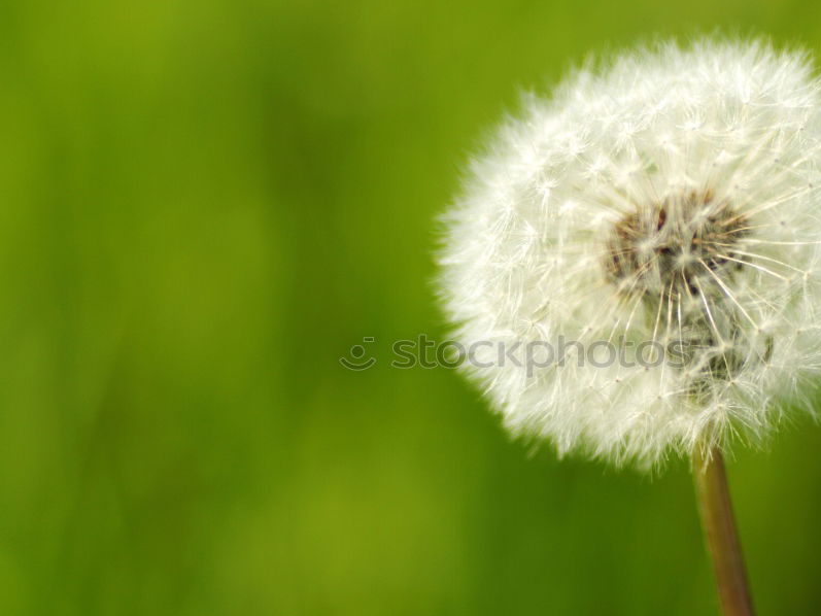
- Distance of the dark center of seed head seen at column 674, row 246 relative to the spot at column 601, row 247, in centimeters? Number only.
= 0.7
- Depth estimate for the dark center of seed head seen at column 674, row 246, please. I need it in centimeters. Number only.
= 14.1
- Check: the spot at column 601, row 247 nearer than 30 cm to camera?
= yes
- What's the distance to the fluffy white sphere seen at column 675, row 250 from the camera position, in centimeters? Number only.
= 14.1
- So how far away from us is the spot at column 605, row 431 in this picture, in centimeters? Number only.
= 13.8
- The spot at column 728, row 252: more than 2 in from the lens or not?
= yes
